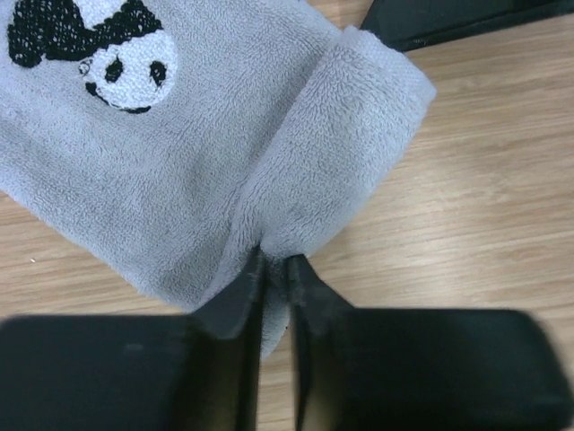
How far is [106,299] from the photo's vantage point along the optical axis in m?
0.159

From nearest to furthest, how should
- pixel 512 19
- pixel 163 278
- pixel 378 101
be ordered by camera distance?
pixel 512 19, pixel 378 101, pixel 163 278

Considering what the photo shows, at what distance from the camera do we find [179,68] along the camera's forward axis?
0.459 ft

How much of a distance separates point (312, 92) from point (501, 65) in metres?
0.092

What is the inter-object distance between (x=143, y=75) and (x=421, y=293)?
15.0 centimetres

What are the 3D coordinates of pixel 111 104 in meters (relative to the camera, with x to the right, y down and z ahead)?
(-0.070, -0.045, 0.138)

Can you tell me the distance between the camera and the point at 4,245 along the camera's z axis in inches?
6.19

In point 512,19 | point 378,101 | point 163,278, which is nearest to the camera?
point 512,19

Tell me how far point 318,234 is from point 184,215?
0.055 m

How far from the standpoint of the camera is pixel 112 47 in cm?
13.7

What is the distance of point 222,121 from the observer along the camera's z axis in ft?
0.467

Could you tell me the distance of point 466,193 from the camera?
0.156 metres

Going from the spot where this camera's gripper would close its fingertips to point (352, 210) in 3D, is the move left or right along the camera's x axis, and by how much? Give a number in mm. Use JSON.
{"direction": "right", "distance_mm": 28}

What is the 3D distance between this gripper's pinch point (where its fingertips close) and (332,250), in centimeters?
2.5

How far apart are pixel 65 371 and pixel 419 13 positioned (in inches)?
5.37

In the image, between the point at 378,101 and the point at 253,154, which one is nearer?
the point at 378,101

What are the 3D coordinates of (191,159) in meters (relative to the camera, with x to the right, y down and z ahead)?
(-0.039, -0.023, 0.142)

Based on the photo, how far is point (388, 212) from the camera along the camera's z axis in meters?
0.156

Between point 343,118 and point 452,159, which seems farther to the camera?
point 452,159

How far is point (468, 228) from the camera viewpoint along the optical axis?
6.17 inches

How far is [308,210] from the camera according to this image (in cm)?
13.0

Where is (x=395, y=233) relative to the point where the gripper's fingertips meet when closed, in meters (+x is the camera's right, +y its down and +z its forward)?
(0.051, -0.011, 0.008)

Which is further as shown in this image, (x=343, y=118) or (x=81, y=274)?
(x=81, y=274)

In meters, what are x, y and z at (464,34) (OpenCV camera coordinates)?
(0.055, -0.057, 0.109)

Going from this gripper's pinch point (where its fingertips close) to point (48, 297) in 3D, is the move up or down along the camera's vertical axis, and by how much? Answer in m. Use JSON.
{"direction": "down", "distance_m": 0.018}

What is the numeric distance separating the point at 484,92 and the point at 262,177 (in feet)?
0.350

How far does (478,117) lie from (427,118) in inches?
0.89
